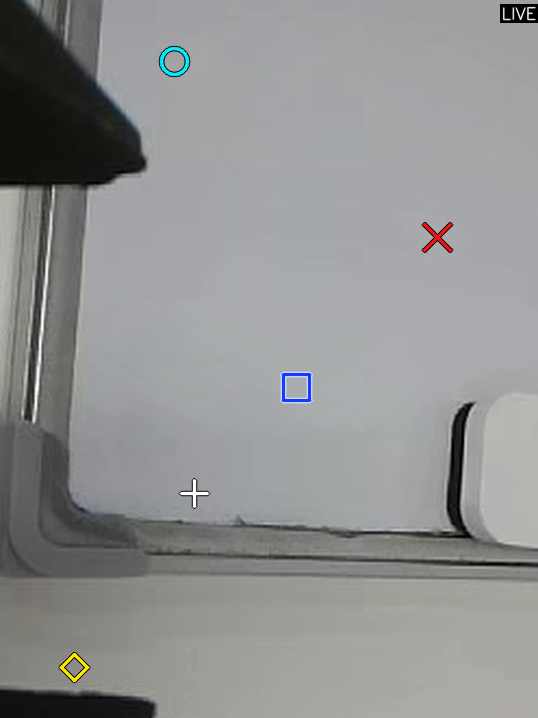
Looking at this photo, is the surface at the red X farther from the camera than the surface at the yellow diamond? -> Yes
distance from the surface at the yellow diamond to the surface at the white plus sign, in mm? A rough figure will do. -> ~71 mm
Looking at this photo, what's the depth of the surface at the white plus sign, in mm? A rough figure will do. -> ~371 mm
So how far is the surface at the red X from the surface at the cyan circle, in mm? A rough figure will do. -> ~130 mm
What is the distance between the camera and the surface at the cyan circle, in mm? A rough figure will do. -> ~383 mm
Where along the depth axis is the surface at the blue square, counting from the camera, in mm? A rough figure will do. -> ~398 mm
